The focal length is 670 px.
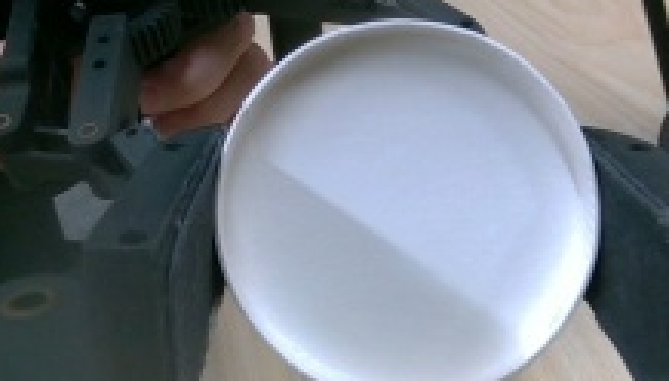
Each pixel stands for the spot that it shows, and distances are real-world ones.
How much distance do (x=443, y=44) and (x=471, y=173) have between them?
0.018 metres

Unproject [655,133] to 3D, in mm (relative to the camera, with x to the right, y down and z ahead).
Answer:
(126, -22, 259)

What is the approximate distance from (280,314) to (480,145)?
34 millimetres

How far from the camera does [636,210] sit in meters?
0.081

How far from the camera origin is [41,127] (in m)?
0.163

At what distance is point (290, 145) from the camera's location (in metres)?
0.088

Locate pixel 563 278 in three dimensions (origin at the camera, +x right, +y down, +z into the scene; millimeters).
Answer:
(30, 11, 88)

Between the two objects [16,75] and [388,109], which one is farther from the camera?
[16,75]

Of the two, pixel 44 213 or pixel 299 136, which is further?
pixel 44 213

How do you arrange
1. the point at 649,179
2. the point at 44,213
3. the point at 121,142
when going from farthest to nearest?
the point at 44,213, the point at 121,142, the point at 649,179

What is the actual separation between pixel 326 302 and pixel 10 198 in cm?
34.7

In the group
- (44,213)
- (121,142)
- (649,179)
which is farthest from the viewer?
(44,213)

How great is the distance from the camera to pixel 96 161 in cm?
15.5

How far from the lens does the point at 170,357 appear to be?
0.070 meters

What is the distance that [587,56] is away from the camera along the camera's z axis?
30.3 centimetres

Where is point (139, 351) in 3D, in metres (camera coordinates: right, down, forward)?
(-0.020, 0.016, 0.069)

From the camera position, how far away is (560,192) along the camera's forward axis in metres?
0.089

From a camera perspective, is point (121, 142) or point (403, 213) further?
point (121, 142)

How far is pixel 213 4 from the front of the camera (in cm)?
19.7

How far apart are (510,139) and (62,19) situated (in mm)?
148

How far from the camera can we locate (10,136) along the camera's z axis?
156 millimetres

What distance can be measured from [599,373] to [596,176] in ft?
0.462
